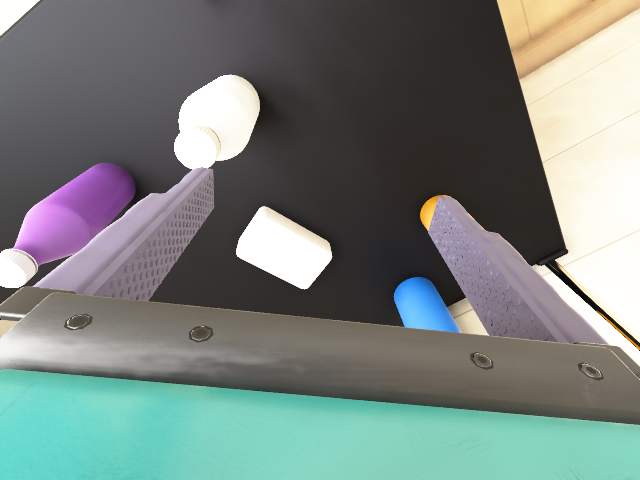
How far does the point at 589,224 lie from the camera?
2.084ft

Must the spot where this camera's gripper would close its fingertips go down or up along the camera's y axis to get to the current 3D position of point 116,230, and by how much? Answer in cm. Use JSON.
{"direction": "down", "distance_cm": 1.9}

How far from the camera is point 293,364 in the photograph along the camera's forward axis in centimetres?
6.7

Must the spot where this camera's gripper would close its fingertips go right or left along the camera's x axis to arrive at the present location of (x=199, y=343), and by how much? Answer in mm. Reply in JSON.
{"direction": "left", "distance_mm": 27}

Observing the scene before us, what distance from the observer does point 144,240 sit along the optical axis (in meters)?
0.122

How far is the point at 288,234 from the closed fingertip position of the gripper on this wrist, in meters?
0.307

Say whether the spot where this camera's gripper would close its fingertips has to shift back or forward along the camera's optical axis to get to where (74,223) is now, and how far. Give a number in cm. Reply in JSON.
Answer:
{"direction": "forward", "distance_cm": 16.3}

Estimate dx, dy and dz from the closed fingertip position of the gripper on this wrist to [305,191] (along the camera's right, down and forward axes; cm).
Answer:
(-2.5, -5.0, 32.3)

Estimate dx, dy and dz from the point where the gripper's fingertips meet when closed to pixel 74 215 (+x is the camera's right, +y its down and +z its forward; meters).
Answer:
(-0.262, -0.003, 0.165)

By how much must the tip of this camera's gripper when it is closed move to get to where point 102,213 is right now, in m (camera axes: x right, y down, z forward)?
(-0.258, -0.009, 0.206)

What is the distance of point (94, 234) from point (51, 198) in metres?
0.054

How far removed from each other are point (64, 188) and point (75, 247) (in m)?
0.077

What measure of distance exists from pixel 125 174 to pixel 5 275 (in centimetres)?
21.1

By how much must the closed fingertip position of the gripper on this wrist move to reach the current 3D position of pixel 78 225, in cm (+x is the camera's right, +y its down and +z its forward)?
(-25.8, 0.7, 16.6)

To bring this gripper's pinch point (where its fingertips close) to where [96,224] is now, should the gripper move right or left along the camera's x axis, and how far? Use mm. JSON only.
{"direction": "left", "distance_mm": 256}

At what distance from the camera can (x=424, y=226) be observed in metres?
0.576

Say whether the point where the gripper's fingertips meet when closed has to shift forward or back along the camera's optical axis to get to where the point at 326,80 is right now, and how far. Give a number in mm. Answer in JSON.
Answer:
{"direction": "forward", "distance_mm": 248}

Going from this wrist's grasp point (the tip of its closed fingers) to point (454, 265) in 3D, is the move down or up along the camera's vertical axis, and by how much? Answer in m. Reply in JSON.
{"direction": "down", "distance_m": 0.035}

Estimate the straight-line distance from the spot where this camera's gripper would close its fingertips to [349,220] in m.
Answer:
0.356

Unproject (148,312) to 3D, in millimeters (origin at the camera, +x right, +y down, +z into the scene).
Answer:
(-36, 15, 75)
